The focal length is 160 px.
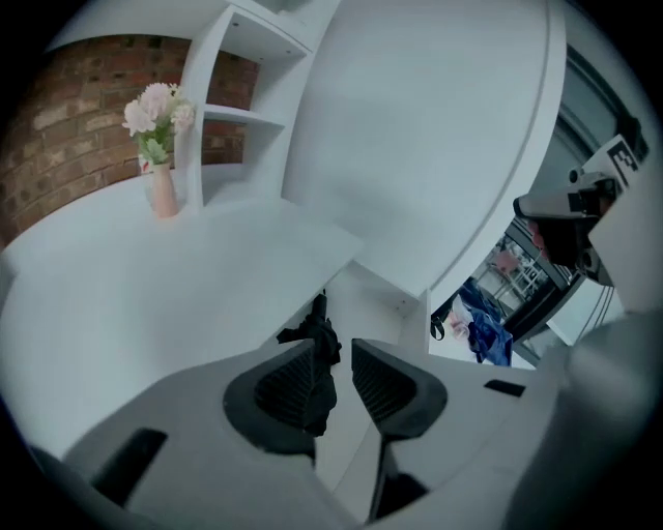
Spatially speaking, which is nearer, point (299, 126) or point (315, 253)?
point (315, 253)

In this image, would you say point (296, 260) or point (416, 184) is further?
point (416, 184)

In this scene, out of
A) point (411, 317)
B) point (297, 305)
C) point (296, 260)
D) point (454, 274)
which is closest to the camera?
point (297, 305)

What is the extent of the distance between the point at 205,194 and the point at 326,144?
23.44 inches

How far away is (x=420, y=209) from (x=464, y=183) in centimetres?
21.9

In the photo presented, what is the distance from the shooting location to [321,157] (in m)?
0.709

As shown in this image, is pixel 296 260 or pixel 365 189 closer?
pixel 296 260

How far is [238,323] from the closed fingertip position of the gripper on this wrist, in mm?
150

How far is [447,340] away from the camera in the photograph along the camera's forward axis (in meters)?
0.732

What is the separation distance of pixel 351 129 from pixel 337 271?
0.691 metres

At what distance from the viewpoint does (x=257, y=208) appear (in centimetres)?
42.2

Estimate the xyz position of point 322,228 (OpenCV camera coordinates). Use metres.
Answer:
(-0.030, -0.109, 0.450)

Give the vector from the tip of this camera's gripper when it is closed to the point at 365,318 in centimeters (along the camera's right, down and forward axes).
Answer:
(7.8, 8.9, 29.2)

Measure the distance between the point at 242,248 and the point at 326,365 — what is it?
0.872ft

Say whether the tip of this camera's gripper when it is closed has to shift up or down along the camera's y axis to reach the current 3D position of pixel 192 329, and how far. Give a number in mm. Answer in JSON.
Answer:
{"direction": "down", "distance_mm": 27}

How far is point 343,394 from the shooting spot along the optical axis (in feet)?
0.786

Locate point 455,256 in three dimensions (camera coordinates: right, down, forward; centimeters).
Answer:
(56.4, -4.1, 61.4)

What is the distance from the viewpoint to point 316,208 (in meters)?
0.859

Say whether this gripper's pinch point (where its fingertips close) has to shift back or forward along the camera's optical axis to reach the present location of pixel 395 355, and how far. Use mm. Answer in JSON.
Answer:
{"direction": "back", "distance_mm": 30}

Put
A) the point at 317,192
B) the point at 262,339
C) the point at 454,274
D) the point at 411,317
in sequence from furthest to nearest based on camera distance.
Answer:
the point at 317,192
the point at 454,274
the point at 411,317
the point at 262,339

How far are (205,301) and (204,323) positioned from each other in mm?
35

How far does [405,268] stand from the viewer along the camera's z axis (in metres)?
0.767

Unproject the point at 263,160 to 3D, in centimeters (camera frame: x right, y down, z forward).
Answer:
(-24.9, -37.6, 47.5)

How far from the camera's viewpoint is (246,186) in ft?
1.697

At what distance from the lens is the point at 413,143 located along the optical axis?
0.502 m

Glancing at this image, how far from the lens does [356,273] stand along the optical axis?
475mm

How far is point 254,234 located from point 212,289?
166 mm
